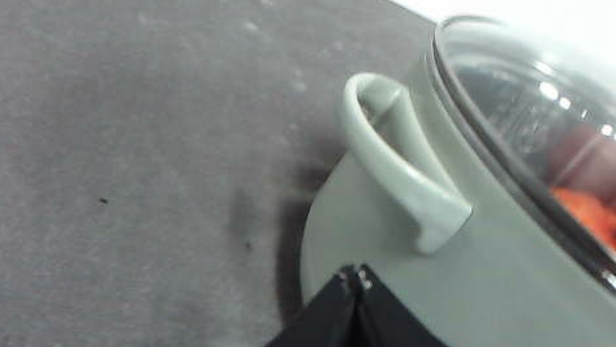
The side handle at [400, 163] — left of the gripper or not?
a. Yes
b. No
b
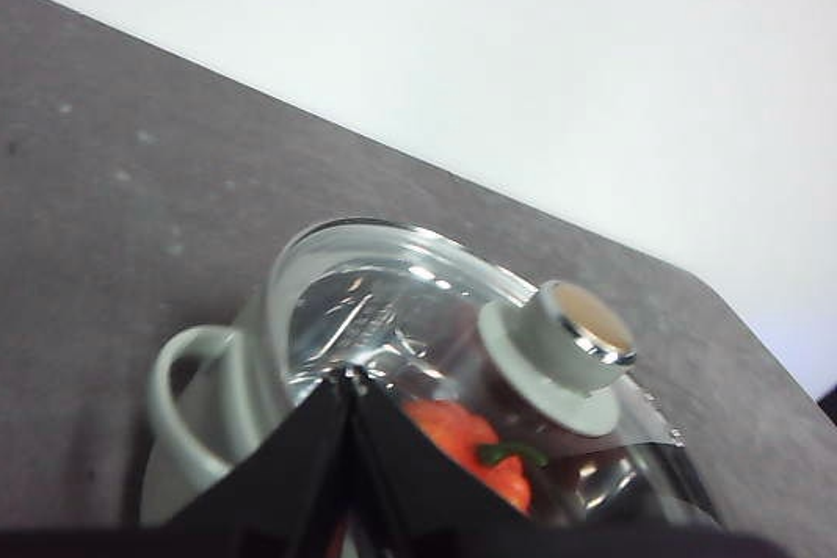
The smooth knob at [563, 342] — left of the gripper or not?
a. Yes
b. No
b
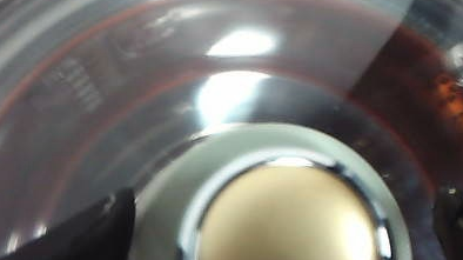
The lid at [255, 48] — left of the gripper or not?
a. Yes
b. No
a
